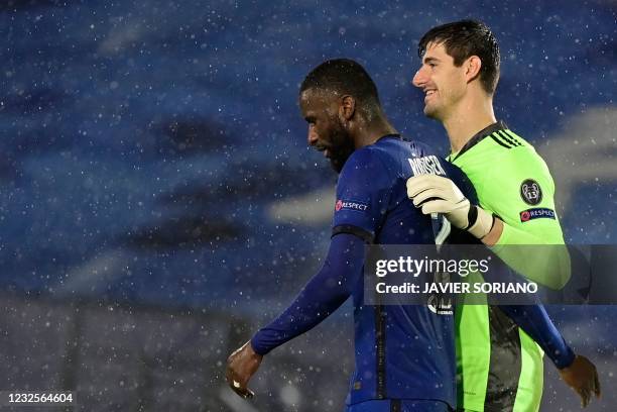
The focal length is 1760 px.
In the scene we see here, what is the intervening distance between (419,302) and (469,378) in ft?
3.90

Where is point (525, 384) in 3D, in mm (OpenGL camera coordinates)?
(1154, -945, -9359)

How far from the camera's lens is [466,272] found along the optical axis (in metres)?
8.97

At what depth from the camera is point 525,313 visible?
9.05 m

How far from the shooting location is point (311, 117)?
8.89m

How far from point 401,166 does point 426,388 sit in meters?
1.14

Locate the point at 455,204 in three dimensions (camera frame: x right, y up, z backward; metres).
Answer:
(0.72, 0.01, -8.61)

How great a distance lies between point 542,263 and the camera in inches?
372

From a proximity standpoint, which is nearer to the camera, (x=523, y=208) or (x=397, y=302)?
(x=397, y=302)

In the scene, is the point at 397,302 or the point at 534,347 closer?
the point at 397,302

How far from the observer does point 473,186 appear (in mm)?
9687

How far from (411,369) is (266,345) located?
0.75m

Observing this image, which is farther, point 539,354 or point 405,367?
point 539,354

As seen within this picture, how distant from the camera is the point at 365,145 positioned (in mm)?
8594

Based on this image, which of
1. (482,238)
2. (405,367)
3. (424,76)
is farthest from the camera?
(424,76)

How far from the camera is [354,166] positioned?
26.7 ft

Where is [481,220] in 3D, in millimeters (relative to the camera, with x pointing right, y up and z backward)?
(880, -74, -8969)

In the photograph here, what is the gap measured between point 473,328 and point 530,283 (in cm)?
41

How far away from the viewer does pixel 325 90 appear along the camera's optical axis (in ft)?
29.1

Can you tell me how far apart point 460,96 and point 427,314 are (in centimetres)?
283

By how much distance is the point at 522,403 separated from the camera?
934cm

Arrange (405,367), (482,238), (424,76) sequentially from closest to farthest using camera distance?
(405,367) → (482,238) → (424,76)

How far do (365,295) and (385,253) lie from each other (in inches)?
9.6
